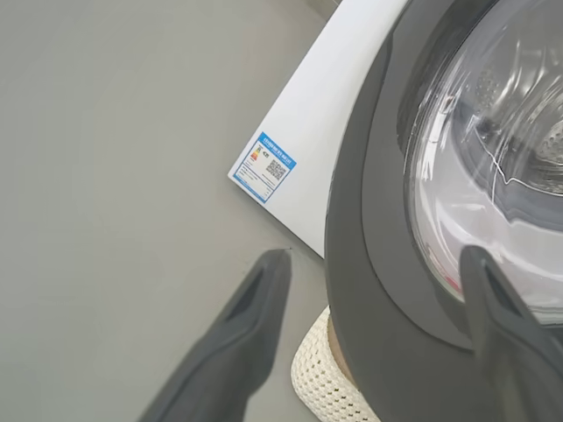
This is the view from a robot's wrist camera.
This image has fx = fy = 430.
Along the viewing direction, how far away is the point at x=79, y=99?
0.655 metres.
What is the distance between the camera and the point at x=304, y=10?
1.128 metres.
quick check: the point at x=197, y=253 or the point at x=226, y=158 closer to cam?
The point at x=197, y=253.
What distance separates the point at x=310, y=228 from the camera?
0.699 metres.
How much distance separates the camera from the point at x=299, y=194?
0.670 metres.
For this image, is the point at x=183, y=165 less than 0.4 metres away from the camera?
No.
